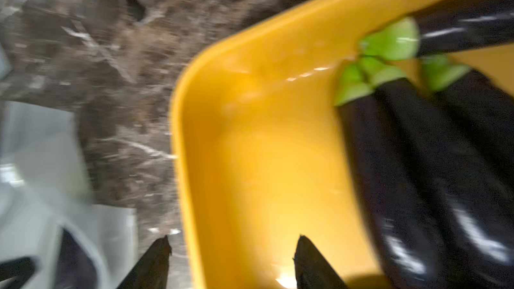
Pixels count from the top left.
the dark eggplant seen at (x=460, y=24) height off gripper centerline, wrist view - 7.9 centimetres up.
the yellow plastic tray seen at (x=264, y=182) fingertip range - 12.0 centimetres.
